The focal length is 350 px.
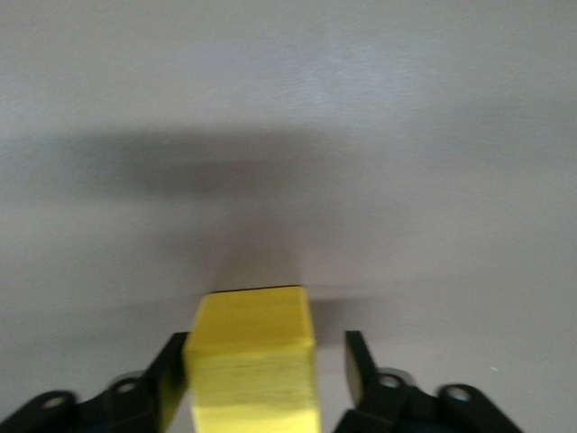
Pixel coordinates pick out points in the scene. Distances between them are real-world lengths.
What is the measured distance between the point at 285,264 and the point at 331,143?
2.45 inches

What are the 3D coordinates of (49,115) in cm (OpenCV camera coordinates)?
(-10.4, -4.4, 14.9)

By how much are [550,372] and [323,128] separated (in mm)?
190

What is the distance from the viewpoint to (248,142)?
0.514 feet

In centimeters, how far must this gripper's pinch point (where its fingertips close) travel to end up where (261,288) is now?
2.8

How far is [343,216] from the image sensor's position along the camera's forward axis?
6.61 inches

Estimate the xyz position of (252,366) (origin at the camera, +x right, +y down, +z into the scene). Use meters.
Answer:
(-0.015, 0.057, 0.134)

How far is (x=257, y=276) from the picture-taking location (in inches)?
6.86

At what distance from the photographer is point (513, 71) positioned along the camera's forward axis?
0.506 ft

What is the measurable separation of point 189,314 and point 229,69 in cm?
11.9

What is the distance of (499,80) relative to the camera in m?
0.155

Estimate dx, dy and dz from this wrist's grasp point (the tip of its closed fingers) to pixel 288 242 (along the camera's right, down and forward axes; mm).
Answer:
(10, -48, 6)

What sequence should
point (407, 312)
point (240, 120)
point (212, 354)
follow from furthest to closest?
point (407, 312) → point (240, 120) → point (212, 354)

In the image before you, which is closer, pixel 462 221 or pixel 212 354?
pixel 212 354

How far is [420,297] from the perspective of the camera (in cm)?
18.1

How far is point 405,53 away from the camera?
0.492 ft

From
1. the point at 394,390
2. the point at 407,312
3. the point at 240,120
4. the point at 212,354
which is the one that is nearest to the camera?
the point at 394,390

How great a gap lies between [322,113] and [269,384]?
0.380 feet

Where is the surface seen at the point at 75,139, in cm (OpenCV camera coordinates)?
(-9.5, -3.5, 15.2)

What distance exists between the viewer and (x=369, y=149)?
0.525 feet

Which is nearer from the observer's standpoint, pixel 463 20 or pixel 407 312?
pixel 463 20

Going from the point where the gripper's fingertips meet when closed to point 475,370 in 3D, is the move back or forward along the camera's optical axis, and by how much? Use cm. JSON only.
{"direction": "forward", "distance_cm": 3.1}

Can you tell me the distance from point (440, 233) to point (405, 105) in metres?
0.064

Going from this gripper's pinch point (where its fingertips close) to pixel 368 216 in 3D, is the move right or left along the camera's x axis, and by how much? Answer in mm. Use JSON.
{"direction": "right", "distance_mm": 48}

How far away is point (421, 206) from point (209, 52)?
119mm

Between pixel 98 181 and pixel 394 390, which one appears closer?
pixel 394 390

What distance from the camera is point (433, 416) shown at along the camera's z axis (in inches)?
3.98
